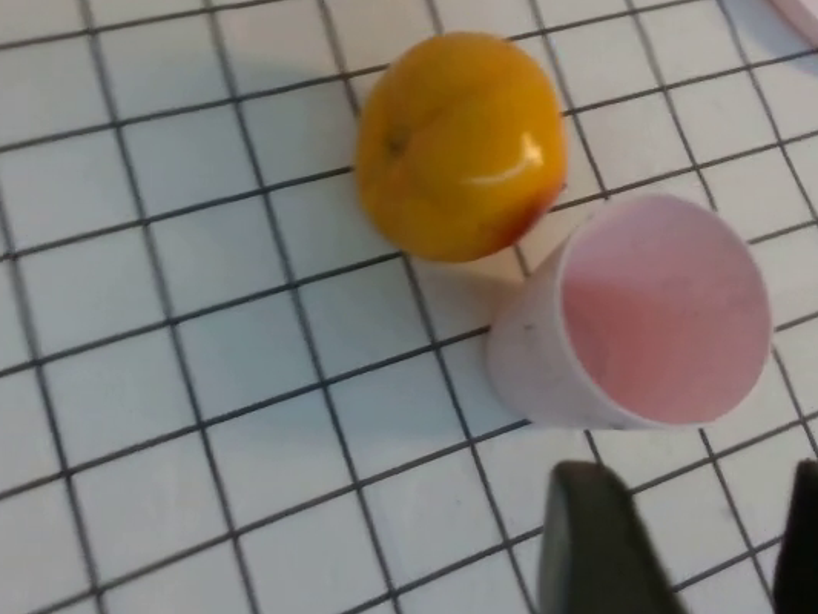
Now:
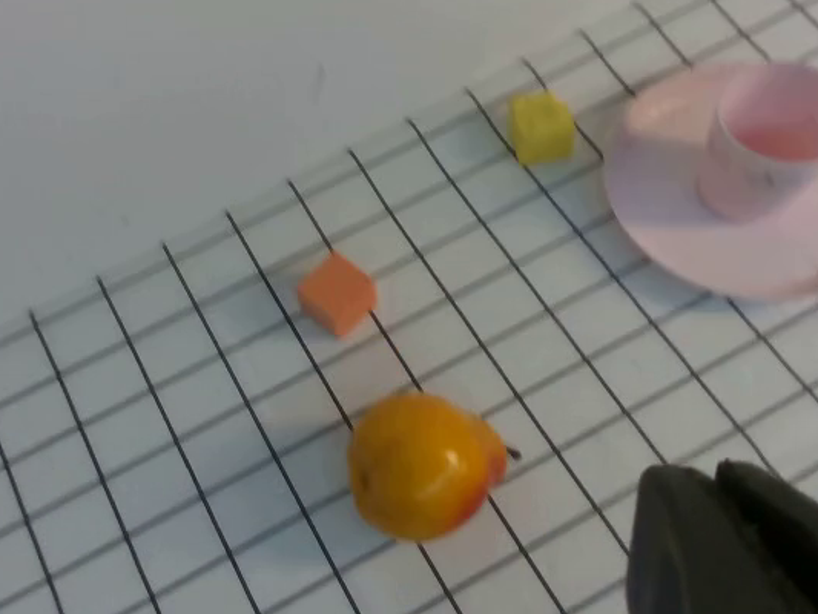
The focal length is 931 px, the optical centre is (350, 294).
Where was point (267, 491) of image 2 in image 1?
[214, 144]
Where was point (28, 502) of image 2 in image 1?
out of view
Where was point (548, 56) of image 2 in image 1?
out of view
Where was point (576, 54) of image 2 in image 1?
out of view
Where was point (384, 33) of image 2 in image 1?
out of view
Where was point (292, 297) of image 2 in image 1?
out of view
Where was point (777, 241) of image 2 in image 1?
out of view
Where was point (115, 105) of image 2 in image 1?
out of view
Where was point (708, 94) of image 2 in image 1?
out of view
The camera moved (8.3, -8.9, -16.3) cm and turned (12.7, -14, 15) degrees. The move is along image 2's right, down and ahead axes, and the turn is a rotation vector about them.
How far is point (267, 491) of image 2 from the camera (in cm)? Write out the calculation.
In image 1: (214, 144)
Lens distortion: small
Corrected for the turn = (214, 144) rotated by (-12.7, 14, -15) degrees = (435, 361)
Shift in x = 435 - 267 = 168 px
Pixels from centre = 435 - 350 = 85 px
Depth = (focal length * move right - pixels from centre * move ahead) / shift = (931 * 8.3 - 85 * (-16.3)) / 168 = (7727.3 - (-1385.5)) / 168 = 9112.8 / 168 = 54.2 cm
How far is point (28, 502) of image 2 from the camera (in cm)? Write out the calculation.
In image 1: out of view, so can't triangulate
Depth by eye ~ 55.2 cm
